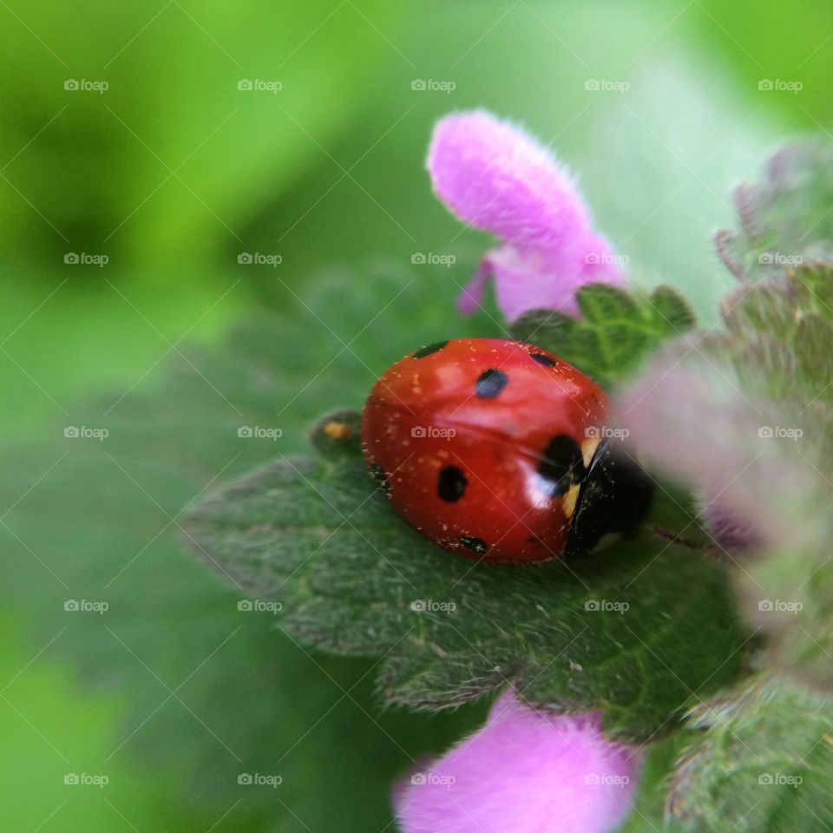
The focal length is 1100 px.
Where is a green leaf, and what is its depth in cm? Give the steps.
Position in the image: (473, 601)
Edge pixels: (186, 523), (737, 671)
Span in the image = √((737 − 186)² + (671 − 523)²) = 571 px
True span ≈ 1.3 cm
Depth = focal length × true span / span in the image = 1100 × 1.3 / 571 = 2.5 cm
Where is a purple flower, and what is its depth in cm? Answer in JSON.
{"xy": [518, 214], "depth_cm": 2.9}
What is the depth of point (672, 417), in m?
0.03
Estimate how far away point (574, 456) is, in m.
0.03
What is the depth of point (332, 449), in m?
0.03
